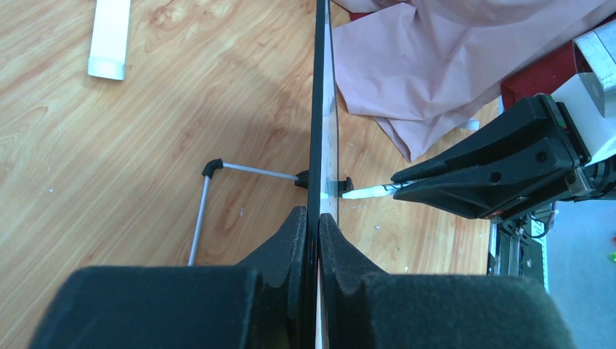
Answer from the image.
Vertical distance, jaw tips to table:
0.186 meters
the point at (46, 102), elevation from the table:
0.000 meters
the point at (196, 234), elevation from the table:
0.000 meters
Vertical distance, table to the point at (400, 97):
0.028 meters
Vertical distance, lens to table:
0.316 meters
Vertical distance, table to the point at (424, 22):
0.082 meters
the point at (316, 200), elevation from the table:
0.200 meters
